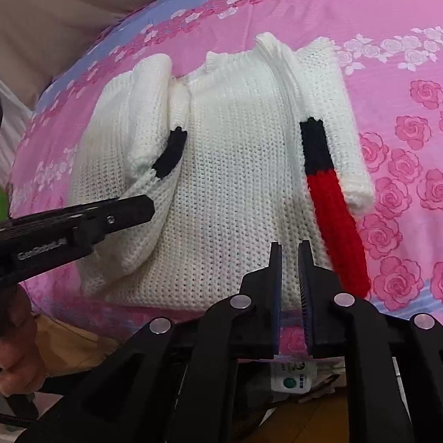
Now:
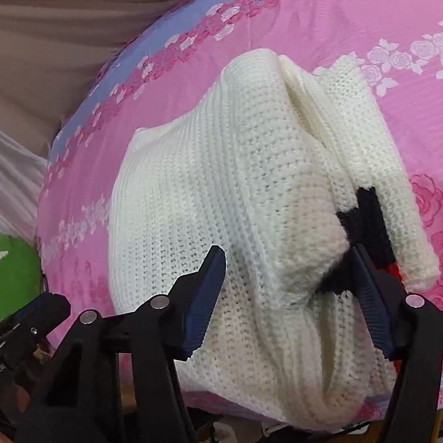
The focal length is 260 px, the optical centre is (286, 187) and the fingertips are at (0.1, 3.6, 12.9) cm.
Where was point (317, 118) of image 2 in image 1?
[287, 75]
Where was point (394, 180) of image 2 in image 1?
[342, 123]
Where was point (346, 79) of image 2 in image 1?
[319, 54]
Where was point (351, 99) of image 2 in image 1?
[321, 69]
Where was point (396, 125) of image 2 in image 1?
[356, 96]
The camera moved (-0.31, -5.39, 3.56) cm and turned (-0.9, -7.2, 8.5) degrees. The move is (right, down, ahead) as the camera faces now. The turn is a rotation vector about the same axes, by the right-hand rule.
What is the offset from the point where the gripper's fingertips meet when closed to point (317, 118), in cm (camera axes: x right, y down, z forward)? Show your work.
Same point in image 1: (287, 75)
Lens distortion: too large to triangulate
Estimated depth ≈ 17.1 cm
Right of the camera ≈ 2.0 cm
Down from the camera ≈ -4.7 cm
Offset = (right, down, depth) - fingertips = (2.0, -4.7, 17.1) - (0.1, 3.6, 12.9) = (1.9, -8.3, 4.2) cm
Between the fingers? no
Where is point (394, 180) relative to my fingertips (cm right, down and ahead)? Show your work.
Same point in image 1: (342, 123)
Lens distortion: small
Without the rotation = (342, 123) rotated by (0.9, 7.2, -8.5) degrees = (367, 106)
Parallax in y = 106 - 180 = -74 px
Pixels from centre = 106 - 187 = -81 px
Depth = (focal length × move down - pixels from centre × move ahead) / parallax = (260 × (-5.39) - (-81) × 3.56) / (-74) = (-1401.4 - (-288.36)) / (-74) = -1113.04 / (-74) = 15.0 cm
Right of the camera ≈ 6.6 cm
Down from the camera ≈ -0.4 cm
Offset = (right, down, depth) - fingertips = (6.6, -0.4, 15.0) - (0.1, 3.6, 12.9) = (6.5, -4.0, 2.1) cm
Between the fingers? no
